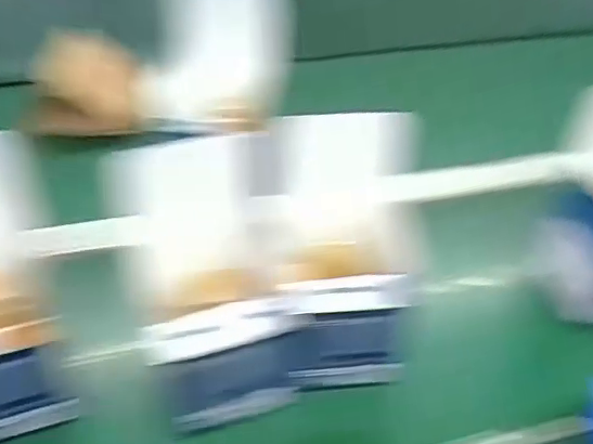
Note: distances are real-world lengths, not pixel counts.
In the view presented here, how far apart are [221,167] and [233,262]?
2.52 inches

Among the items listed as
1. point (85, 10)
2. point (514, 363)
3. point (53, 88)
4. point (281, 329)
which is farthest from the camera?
point (85, 10)

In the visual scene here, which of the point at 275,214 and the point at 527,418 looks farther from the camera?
the point at 527,418

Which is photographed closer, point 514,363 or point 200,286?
point 200,286

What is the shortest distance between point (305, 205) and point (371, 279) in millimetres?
68

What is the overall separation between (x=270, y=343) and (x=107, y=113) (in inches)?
14.33

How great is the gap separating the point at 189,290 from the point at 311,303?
3.17 inches

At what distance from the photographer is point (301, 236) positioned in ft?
1.43

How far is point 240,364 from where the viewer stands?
0.41m

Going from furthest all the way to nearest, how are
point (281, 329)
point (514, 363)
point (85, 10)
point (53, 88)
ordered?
point (85, 10), point (53, 88), point (514, 363), point (281, 329)

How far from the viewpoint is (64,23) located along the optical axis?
61.21 inches

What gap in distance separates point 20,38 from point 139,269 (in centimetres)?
130.0

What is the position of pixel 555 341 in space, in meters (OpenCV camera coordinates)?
(0.244, 0.113, 0.580)

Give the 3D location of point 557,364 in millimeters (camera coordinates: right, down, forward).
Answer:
(249, 136, 586)

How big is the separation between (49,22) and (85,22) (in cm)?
10.0

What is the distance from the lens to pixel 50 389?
0.42m

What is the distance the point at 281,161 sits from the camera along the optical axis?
42.4 centimetres

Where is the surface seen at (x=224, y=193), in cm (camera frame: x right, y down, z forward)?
(-4.7, -1.9, 41.7)

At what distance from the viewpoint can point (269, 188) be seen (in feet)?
1.40

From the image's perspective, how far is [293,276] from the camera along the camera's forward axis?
0.44 m

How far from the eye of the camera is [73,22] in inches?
61.66

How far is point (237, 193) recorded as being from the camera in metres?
0.42
